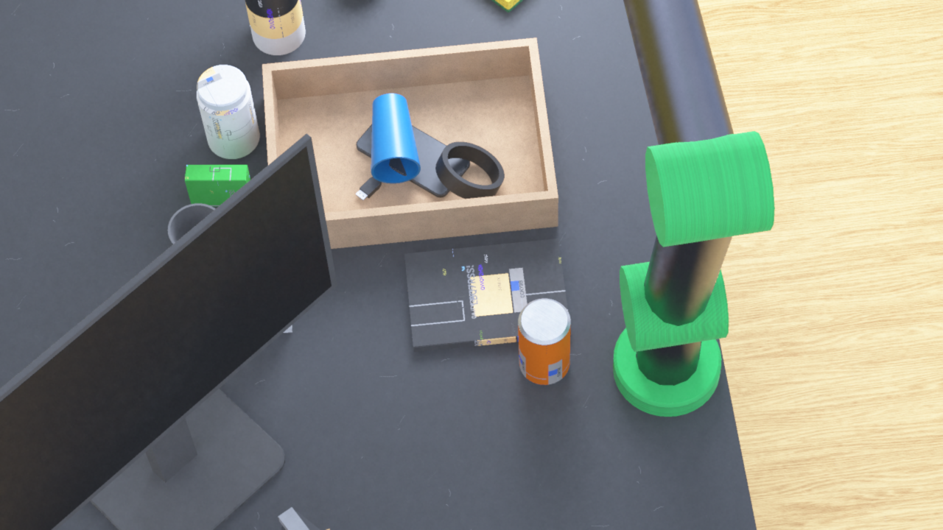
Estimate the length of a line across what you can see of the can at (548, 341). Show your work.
Physical span ≈ 6.4 cm
Edge pixels: (519, 341), (569, 341)
Span in pixels = 569 − 519 = 50 px
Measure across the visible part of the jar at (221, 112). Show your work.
Physical span ≈ 7.1 cm
Edge pixels: (201, 117), (253, 106)
Span in pixels = √((253 − 201)² + (117 − 106)²) = 53 px
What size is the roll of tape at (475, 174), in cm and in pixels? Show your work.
Physical span ≈ 9.0 cm
Edge pixels: (440, 155), (498, 187)
Span in pixels = √((498 − 440)² + (187 − 155)²) = 66 px
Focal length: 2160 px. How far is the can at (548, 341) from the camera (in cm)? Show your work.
Depth = focal length × physical span ÷ span in pixels = 2160 × 6.4 ÷ 50 = 276.5 cm
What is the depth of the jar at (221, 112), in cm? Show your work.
Depth = focal length × physical span ÷ span in pixels = 2160 × 7.1 ÷ 53 = 289.4 cm
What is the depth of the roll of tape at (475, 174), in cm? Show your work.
Depth = focal length × physical span ÷ span in pixels = 2160 × 9.0 ÷ 66 = 294.5 cm
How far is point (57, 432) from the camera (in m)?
2.42
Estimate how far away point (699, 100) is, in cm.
227.9
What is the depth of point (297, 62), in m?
2.97
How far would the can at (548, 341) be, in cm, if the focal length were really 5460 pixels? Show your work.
Depth = focal length × physical span ÷ span in pixels = 5460 × 6.4 ÷ 50 = 698.9 cm
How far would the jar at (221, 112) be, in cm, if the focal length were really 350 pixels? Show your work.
Depth = focal length × physical span ÷ span in pixels = 350 × 7.1 ÷ 53 = 46.9 cm
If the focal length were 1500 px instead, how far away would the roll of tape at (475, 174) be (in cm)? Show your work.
Depth = focal length × physical span ÷ span in pixels = 1500 × 9.0 ÷ 66 = 204.5 cm
